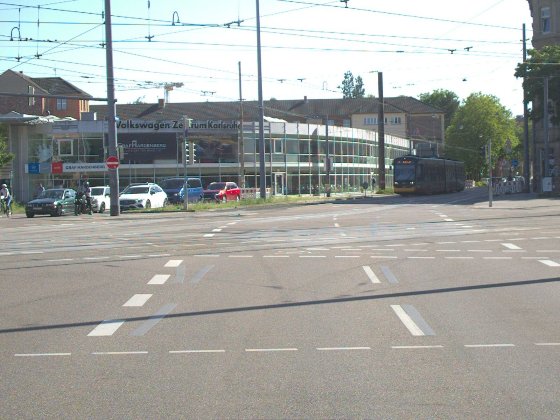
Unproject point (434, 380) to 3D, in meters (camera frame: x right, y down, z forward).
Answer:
(1.23, 1.35, 9.56)

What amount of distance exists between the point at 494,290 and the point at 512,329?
4.32 metres

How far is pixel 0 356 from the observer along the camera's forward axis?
11053 mm

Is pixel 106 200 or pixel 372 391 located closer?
pixel 372 391

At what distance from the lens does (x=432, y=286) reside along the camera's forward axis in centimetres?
1784

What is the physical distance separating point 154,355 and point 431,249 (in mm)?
14795

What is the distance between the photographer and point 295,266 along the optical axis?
20916 millimetres

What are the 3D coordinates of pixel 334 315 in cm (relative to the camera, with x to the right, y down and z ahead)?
(64, 124, 1423)

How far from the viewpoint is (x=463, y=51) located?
38258 millimetres

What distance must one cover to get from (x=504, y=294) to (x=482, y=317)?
256cm

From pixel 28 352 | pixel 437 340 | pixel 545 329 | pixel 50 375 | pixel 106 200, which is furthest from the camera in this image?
pixel 106 200

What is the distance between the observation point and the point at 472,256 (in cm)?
2327

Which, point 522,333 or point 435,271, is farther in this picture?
point 435,271

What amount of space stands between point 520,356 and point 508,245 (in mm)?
15413

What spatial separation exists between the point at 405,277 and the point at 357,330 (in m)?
6.25

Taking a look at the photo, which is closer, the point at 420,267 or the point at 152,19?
the point at 420,267

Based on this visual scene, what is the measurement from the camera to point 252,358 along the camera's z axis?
10803mm

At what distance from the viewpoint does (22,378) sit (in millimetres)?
9643

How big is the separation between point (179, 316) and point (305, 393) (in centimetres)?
543

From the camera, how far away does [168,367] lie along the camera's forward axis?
33.6ft

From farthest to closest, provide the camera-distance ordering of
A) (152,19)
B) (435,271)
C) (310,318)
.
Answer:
(152,19), (435,271), (310,318)

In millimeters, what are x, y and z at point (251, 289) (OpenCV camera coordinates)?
(-420, 1145, 17424)

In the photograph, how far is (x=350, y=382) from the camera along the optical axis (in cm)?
938
